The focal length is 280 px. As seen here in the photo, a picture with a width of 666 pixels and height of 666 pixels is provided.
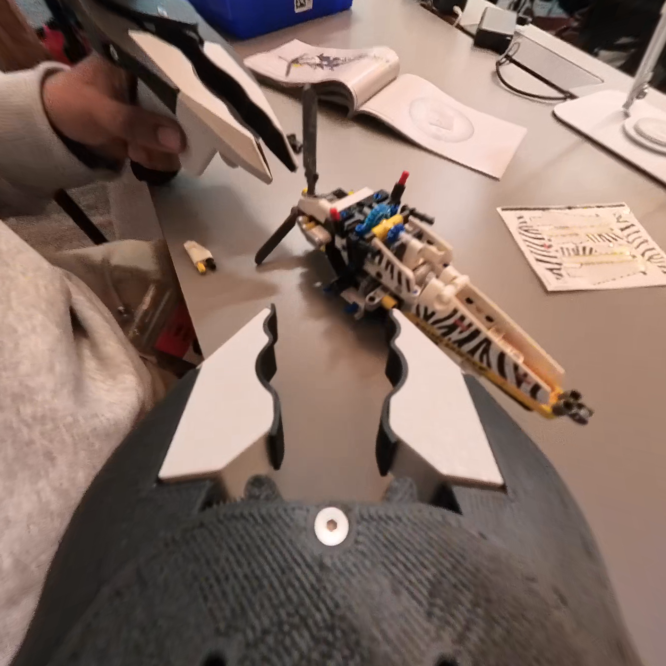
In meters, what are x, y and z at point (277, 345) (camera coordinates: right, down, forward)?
(-0.039, 0.009, 0.194)

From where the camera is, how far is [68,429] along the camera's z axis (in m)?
0.143

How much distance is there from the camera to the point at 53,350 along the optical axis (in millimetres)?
160

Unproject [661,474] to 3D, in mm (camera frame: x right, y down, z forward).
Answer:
(202, 87, 172)

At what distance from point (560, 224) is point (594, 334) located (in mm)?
126

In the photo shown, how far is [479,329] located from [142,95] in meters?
0.272

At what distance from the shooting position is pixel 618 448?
0.583 feet

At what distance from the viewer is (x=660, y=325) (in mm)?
226

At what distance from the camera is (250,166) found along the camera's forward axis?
0.182 meters

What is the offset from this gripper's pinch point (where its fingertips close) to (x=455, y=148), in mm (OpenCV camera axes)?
(143, -200, 172)

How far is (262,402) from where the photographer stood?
0.079 meters

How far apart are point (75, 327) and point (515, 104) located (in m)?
0.581

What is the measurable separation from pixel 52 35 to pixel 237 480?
93.14 inches

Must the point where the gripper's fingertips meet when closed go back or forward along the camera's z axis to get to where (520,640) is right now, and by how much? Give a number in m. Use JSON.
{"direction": "back", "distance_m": 0.114}

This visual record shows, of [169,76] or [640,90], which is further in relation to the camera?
[640,90]

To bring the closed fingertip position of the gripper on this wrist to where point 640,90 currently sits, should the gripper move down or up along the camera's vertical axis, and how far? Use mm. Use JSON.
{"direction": "up", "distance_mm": 310}

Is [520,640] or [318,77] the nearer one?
[520,640]

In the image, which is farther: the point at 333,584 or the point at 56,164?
the point at 56,164

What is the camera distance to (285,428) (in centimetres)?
16.9

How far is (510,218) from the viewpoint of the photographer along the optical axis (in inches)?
10.87

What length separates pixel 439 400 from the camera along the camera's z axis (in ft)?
0.264

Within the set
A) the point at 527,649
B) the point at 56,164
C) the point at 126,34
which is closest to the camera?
the point at 527,649

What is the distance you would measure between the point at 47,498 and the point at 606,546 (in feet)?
0.925

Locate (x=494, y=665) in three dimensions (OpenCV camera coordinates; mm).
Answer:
(21, 44, 37)

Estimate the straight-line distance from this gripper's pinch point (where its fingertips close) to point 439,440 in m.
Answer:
0.097

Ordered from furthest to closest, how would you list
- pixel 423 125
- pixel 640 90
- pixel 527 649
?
pixel 640 90, pixel 423 125, pixel 527 649

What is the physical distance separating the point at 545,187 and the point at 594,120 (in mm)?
188
